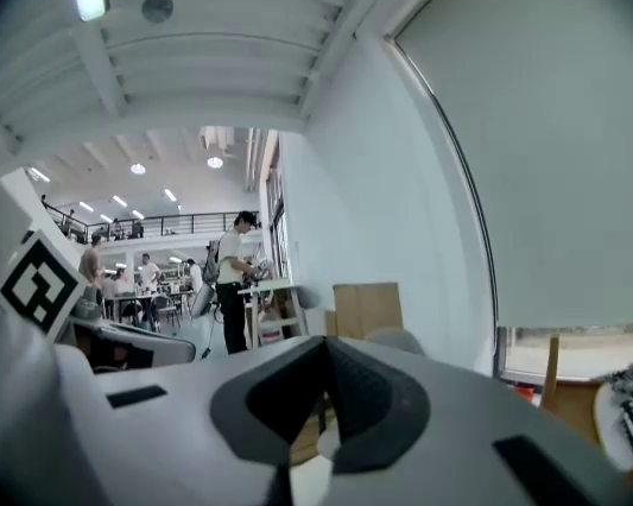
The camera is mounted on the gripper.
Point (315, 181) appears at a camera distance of 63.3 inches.
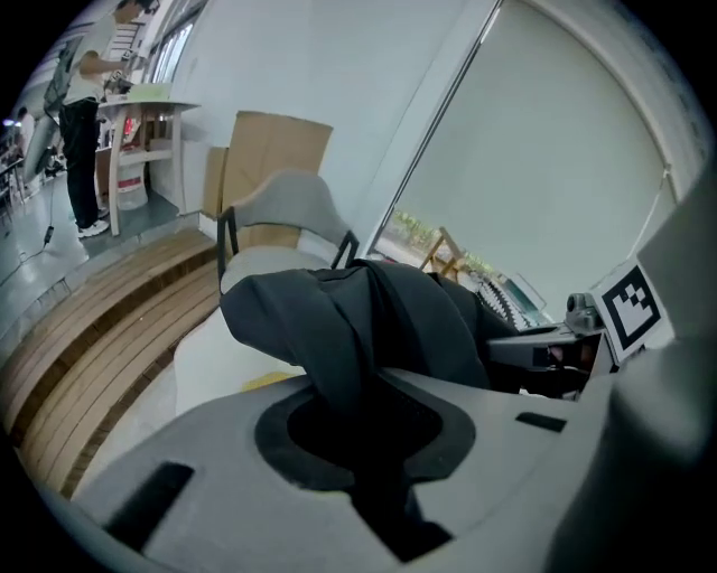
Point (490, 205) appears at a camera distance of 28.3 inches.
